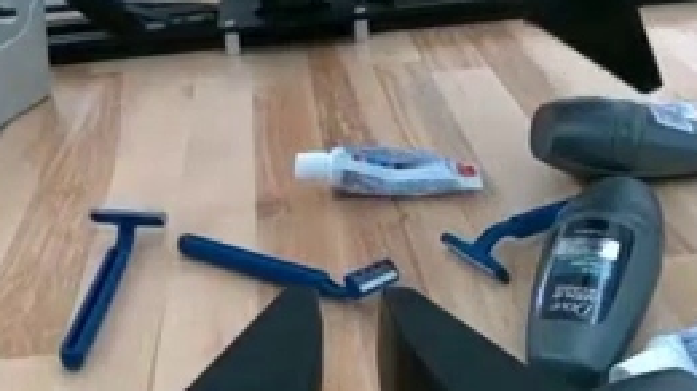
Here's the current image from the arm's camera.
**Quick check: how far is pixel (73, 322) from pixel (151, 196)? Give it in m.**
0.133 metres

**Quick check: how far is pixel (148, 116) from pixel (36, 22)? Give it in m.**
0.111 metres

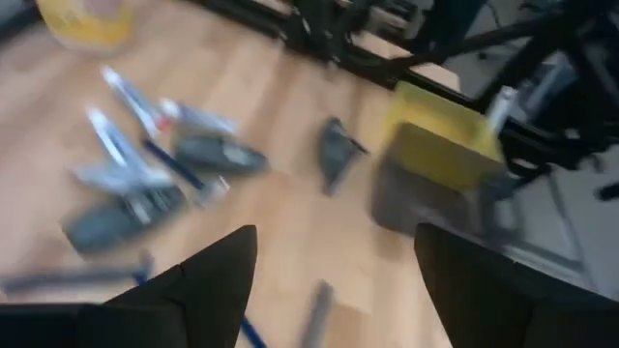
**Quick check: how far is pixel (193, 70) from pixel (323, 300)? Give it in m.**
0.388 metres

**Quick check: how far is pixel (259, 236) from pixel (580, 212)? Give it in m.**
2.639 metres

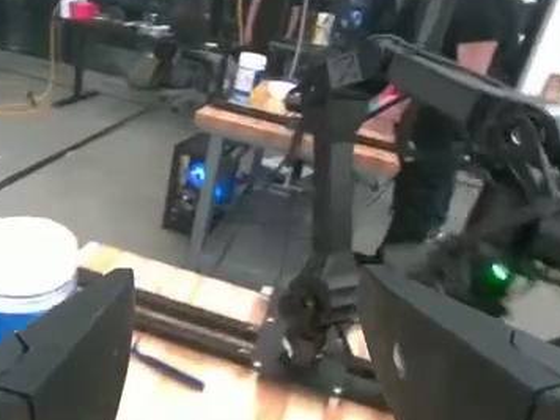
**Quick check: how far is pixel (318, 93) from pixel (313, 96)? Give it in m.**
0.011 metres

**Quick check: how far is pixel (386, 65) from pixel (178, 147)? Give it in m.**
2.231 metres

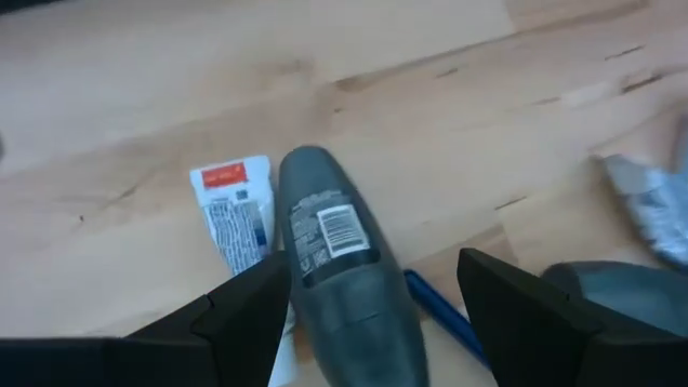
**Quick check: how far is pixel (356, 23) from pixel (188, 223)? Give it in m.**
0.143 metres

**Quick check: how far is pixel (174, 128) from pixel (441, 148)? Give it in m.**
0.140 metres

